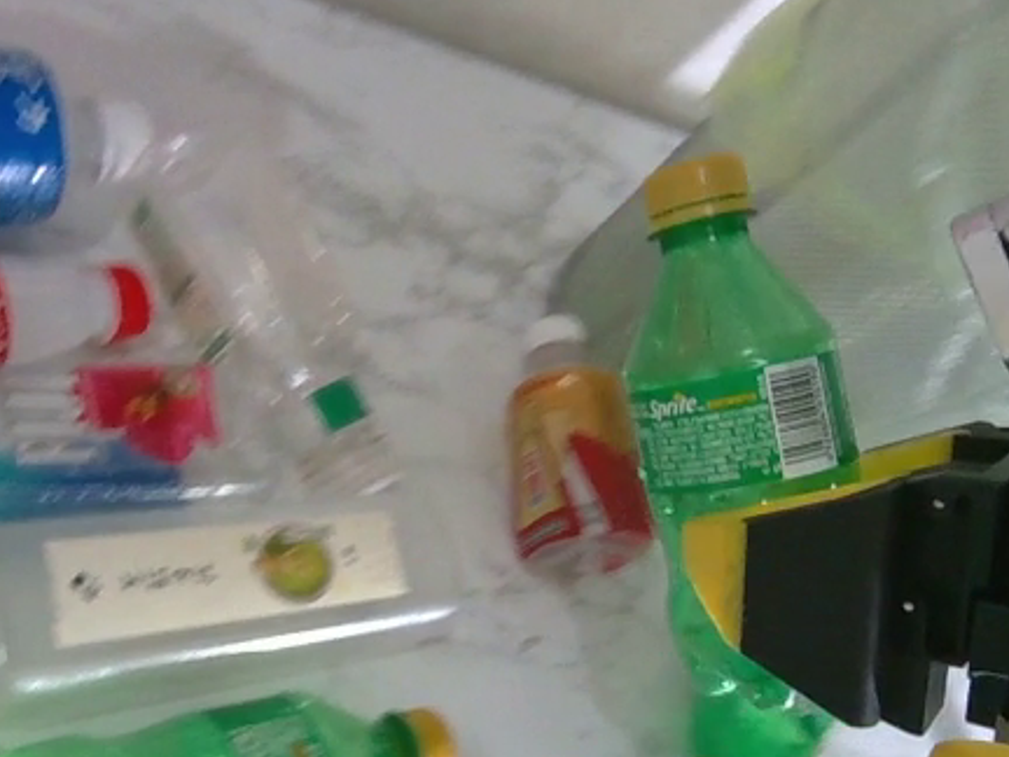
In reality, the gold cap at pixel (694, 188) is 1.7cm wide.
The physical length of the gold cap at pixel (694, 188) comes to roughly 2.8cm.
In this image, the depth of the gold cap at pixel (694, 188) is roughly 25.7cm.
